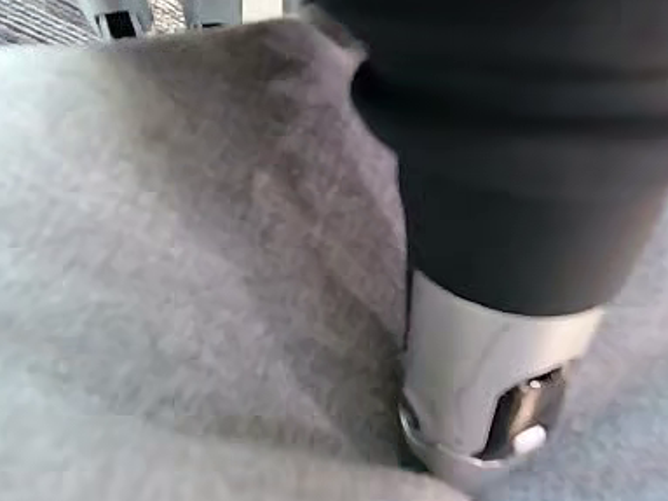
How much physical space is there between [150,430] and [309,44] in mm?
73

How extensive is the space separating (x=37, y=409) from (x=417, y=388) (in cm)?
5.5

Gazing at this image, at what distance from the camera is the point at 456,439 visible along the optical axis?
8.5 cm

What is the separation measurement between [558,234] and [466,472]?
4.4 cm

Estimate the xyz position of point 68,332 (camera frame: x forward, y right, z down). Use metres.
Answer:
(0.078, -0.040, 0.012)

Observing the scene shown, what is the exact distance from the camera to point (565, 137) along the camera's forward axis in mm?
60

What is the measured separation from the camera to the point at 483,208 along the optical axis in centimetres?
6.8

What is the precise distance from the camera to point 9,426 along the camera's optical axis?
0.224 ft

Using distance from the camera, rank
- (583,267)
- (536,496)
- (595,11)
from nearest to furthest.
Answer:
(595,11) → (583,267) → (536,496)

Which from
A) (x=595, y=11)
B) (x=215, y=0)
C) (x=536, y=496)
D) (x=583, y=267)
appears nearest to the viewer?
(x=595, y=11)

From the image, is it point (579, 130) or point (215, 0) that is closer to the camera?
point (579, 130)

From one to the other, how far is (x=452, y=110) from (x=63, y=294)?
0.063m

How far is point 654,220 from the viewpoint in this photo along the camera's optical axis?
0.074 m

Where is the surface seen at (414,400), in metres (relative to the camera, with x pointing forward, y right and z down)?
(0.086, 0.013, 0.024)

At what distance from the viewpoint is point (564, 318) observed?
0.076m

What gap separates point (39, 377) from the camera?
0.074 meters

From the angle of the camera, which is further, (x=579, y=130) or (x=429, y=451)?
(x=429, y=451)

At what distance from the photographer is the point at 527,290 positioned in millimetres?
73

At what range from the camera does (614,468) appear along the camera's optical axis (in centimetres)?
9.8

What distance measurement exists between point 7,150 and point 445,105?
0.237 feet

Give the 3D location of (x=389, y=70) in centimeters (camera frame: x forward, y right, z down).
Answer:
(6.3, 0.7, -2.2)

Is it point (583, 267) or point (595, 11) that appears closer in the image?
point (595, 11)
